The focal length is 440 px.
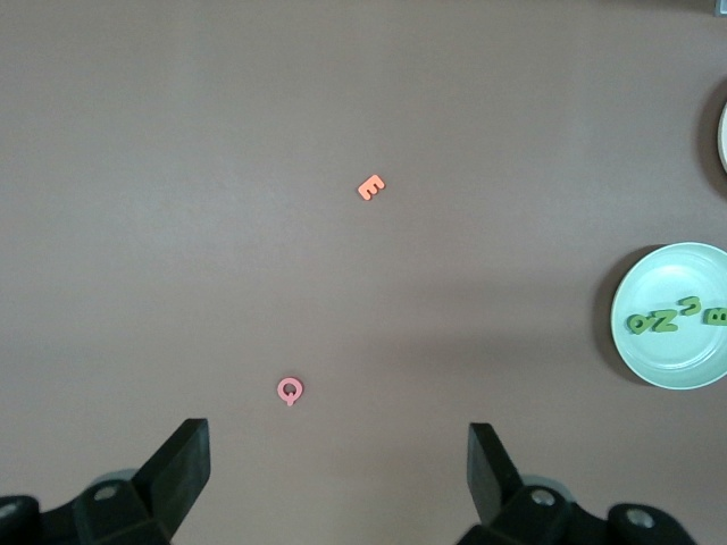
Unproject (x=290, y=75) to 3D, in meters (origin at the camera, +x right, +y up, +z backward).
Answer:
(-0.100, 0.262, -0.569)

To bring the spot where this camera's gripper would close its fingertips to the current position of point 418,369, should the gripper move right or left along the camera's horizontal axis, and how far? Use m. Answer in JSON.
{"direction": "right", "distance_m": 0.081}

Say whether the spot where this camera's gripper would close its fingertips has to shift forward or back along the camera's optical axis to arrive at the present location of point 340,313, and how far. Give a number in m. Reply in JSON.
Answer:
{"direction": "forward", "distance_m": 0.428}

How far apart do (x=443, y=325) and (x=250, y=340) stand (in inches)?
10.29

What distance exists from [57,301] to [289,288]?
0.309m

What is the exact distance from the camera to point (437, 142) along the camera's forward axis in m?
0.580

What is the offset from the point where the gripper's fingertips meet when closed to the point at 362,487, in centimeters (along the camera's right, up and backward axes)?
(0.5, -23.1, -44.7)

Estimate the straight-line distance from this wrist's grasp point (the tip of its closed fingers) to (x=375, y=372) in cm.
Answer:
44.1

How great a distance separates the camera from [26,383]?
1.929 ft

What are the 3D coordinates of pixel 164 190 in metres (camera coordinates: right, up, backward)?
(-0.266, 0.115, -0.575)

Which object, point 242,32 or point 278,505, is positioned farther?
point 278,505

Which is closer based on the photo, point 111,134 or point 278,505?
point 111,134

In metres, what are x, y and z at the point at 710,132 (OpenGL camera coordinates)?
(0.464, 0.196, -0.589)

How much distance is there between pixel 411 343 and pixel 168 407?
34.2 cm

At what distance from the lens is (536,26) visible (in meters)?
0.573

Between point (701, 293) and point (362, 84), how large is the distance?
21.22 inches

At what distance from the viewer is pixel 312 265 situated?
23.11 inches

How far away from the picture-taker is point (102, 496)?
0.102 meters

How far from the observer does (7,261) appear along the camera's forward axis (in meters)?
0.575

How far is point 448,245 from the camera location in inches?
23.24

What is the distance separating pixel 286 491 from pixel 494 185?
1.661 feet

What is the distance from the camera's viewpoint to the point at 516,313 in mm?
600

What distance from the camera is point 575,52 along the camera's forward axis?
57.7 cm

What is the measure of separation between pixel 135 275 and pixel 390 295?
0.340 m
